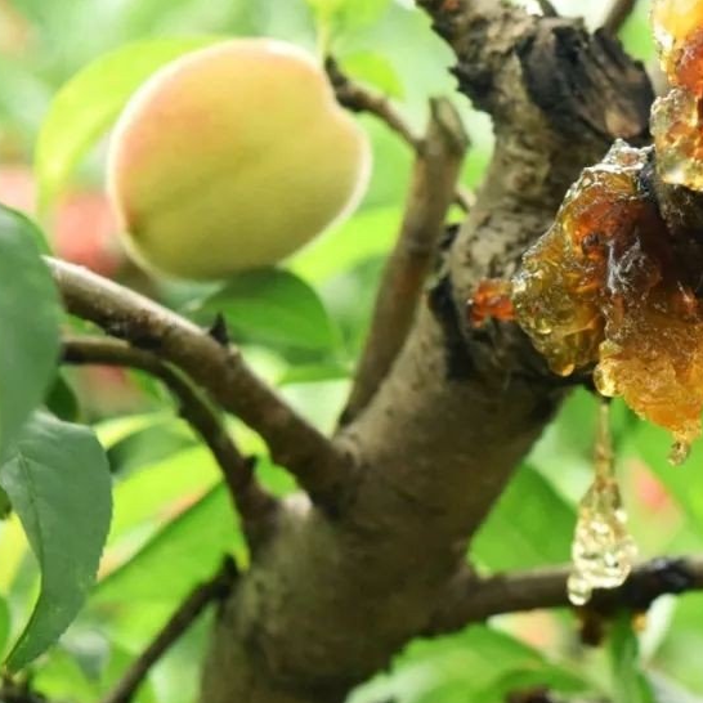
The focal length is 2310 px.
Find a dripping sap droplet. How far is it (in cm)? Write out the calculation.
Location: (600, 527)
Edges: (587, 601), (608, 404)
Size in pixels = √((608 - 587)² + (601 - 404)²) = 198 px
Real size ≈ 4.5 cm
Distance from the camera = focal length × real size / size in pixels = 2310 × 4.5 / 198 = 52.5 cm
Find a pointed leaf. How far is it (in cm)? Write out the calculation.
Location: (95, 107)
Edges: (35, 206), (159, 37)
Size in pixels = √((159 - 35)² + (206 - 37)²) = 210 px
Real size ≈ 6.0 cm
Distance from the camera = focal length × real size / size in pixels = 2310 × 6.0 / 210 = 66.0 cm
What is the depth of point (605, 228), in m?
0.436
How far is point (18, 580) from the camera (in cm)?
62.5
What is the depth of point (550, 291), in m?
0.449
